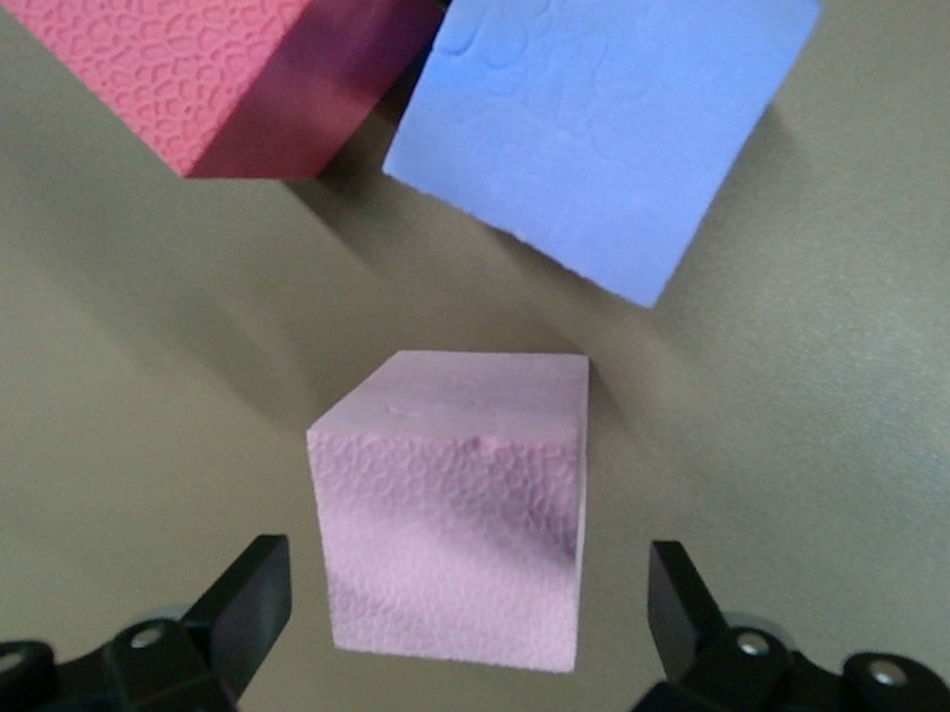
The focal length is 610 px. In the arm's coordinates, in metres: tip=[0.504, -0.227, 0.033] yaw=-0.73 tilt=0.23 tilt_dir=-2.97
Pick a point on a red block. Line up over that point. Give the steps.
Red block: at (205, 49)
Spot straight below the gripper: (470, 571)
Error right in the picture ≈ -0.044 m
Error up in the picture ≈ 0.127 m
Picture right, in the arm's axes = (cos(yaw), sin(yaw)) = (cos(-0.73), sin(-0.73)) = (0.745, -0.667)
Picture up, in the arm's axes = (-sin(yaw), cos(yaw)) = (0.667, 0.745)
Move = error right × picture right + error up × picture up = -0.044 × (0.745, -0.667) + 0.127 × (0.667, 0.745) = (0.052, 0.124) m
Goal = tip + move = (0.504, -0.227) + (0.052, 0.124) = (0.556, -0.103) m
Length of the move = √(0.052² + 0.124²) = 0.134 m
Already lined up (within 0.02 m)? 0.134 ≥ 0.02, so no
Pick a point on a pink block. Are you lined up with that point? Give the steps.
Pink block: at (457, 509)
Spot straight below the gripper: (470, 571)
Error right in the picture ≈ 0.003 m
Error up in the picture ≈ 0.032 m
Picture right, in the arm's axes = (cos(yaw), sin(yaw)) = (cos(-0.73), sin(-0.73)) = (0.745, -0.667)
Picture up, in the arm's axes = (-sin(yaw), cos(yaw)) = (0.667, 0.745)
Move = error right × picture right + error up × picture up = 0.003 × (0.745, -0.667) + 0.032 × (0.667, 0.745) = (0.024, 0.022) m
Goal = tip + move = (0.504, -0.227) + (0.024, 0.022) = (0.528, -0.205) m
Length of the move = √(0.024² + 0.022²) = 0.033 m
Lined up (within 0.02 m)? 0.033 ≥ 0.02, so no
